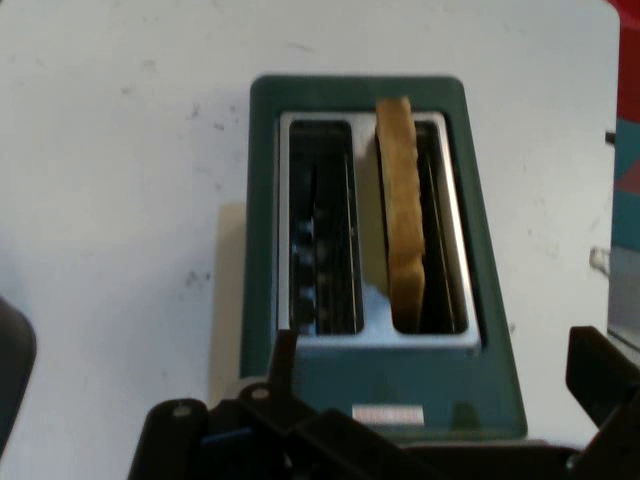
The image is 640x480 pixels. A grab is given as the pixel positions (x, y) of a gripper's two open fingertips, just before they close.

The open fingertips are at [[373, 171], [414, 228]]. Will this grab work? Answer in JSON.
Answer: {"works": false, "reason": "too_narrow"}

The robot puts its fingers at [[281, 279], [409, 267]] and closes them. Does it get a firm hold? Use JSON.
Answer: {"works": false, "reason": "finger_hits_object"}

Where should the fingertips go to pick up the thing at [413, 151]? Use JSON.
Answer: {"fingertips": [[354, 201], [431, 196]]}

